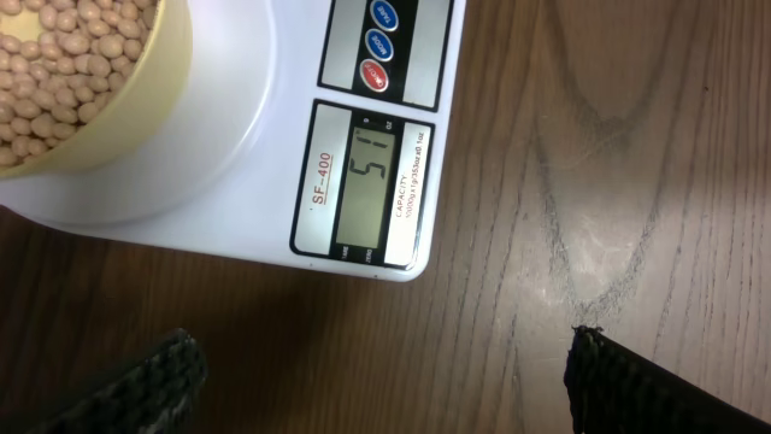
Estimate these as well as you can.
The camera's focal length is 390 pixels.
Query: In the gripper's frame of reference, is the bowl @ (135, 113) up or down from the jaws' axis, and how much? A rough figure will do.
Result: 5 centimetres up.
Query: Left of the end effector or right of it, where's the scale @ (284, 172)?
Result: Left.
Query: The bowl: left or right of the hand?
Result: Left.
Query: How far off is the display from the hand's fingertips? A rough figure will do.
Result: 10 centimetres.
Query: How far does the arm still need to advance before the fingertips are even with the scale? A rough figure will do.
Result: 9 centimetres.
Query: Do the fingers need to come up or go down in the wrist cam's view to aim at the scale?
Result: Up.
